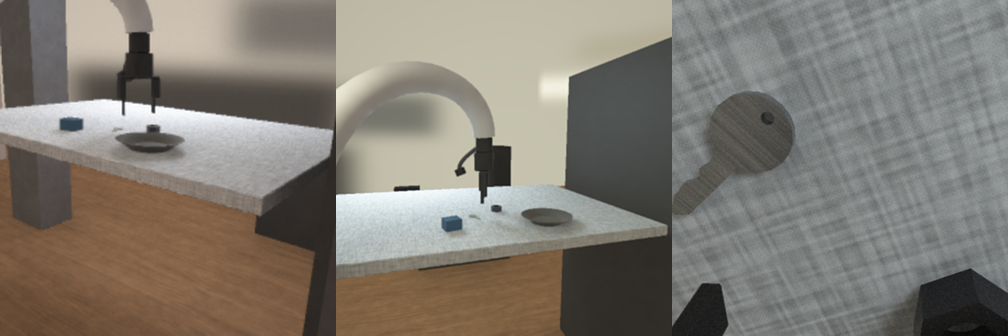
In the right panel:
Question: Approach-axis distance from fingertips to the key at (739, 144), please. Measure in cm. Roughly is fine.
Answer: 4 centimeters

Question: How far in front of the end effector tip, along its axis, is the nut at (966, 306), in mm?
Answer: 24 millimeters

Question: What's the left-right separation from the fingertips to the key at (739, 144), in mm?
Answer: left 49 millimeters

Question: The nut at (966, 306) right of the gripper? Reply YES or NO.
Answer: YES

